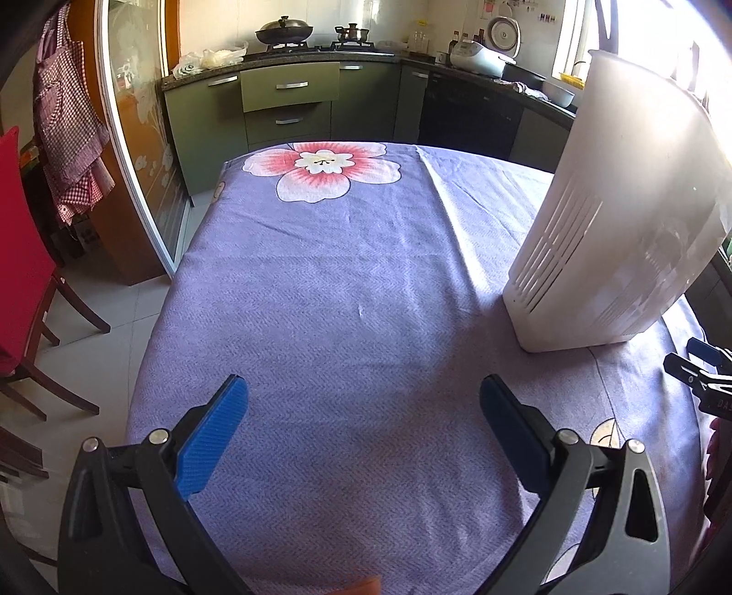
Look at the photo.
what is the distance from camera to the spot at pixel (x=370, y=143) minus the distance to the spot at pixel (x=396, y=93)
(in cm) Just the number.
-97.3
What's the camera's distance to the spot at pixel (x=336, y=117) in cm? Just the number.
130.5
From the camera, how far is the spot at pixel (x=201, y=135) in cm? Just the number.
109.0
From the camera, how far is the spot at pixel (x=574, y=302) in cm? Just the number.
10.3
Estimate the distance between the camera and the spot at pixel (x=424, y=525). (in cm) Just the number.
8.7
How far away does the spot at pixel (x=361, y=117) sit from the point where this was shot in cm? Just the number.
135.2
